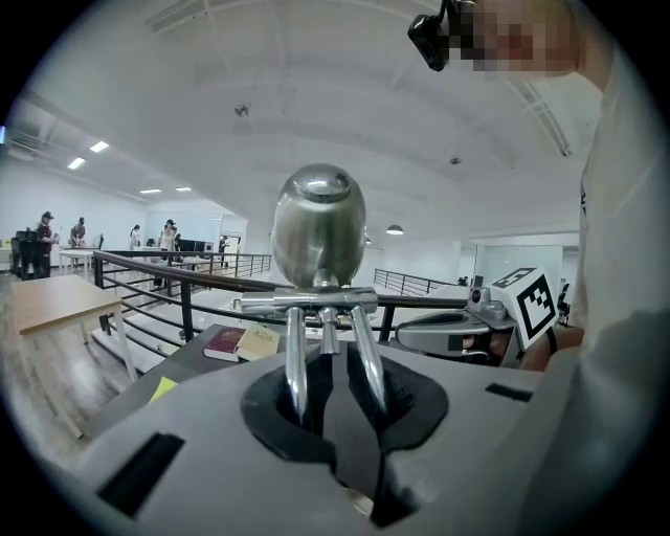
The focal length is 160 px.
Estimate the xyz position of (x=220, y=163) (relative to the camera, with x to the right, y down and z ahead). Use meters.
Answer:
(-2.307, -2.077, 2.409)

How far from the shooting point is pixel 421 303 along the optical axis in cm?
104.3

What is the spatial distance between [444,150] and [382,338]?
2.75 m

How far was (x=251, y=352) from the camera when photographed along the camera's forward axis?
1.720ft

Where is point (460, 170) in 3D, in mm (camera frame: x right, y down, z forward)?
(2074, -1625, 1981)

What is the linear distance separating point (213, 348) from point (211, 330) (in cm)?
22.8

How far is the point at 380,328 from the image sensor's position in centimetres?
103.9

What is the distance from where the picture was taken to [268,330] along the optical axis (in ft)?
2.38

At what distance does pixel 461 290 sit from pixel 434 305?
8.797ft

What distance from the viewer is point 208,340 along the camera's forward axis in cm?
57.6

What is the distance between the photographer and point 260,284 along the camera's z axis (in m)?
0.90

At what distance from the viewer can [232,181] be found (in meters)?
3.03

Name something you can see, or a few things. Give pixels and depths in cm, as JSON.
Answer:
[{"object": "lamp", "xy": [395, 229], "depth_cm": 452.1}]

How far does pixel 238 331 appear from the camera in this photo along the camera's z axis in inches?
27.14
